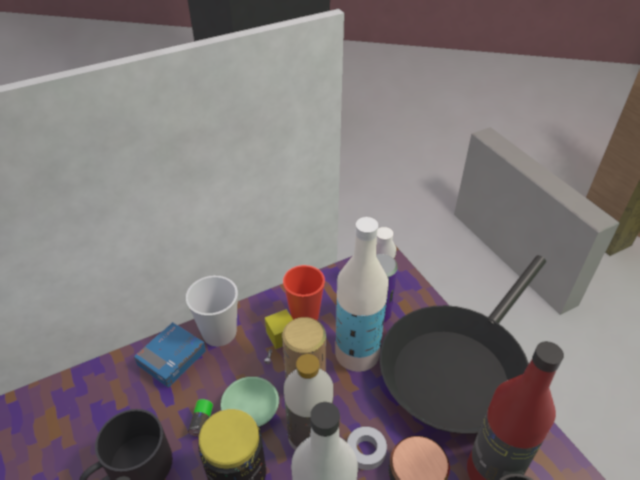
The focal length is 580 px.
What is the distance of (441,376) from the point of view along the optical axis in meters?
0.957

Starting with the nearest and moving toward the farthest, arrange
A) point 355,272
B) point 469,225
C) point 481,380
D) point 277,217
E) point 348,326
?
point 355,272, point 348,326, point 481,380, point 277,217, point 469,225

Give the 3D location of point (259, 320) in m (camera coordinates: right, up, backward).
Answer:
(-0.110, -0.146, -1.046)

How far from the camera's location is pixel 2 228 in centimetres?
101.6

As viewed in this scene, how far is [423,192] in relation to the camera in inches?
105.69

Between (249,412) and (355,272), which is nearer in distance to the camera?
(355,272)

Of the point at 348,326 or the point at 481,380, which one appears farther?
the point at 481,380

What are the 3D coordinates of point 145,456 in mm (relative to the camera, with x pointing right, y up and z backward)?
(-260, -323, -859)

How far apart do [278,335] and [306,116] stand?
1.537ft

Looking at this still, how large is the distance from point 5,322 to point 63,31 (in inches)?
132.78

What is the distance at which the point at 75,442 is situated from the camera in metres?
0.880

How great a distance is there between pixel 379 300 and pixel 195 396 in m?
0.344

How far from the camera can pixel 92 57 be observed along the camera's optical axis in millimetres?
3642

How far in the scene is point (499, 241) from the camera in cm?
234.0

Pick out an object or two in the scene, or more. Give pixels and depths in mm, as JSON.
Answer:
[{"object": "bottle", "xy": [361, 302], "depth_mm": 843}]

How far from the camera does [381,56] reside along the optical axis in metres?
3.646

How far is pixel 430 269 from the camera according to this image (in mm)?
2336

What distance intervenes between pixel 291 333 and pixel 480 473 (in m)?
0.332
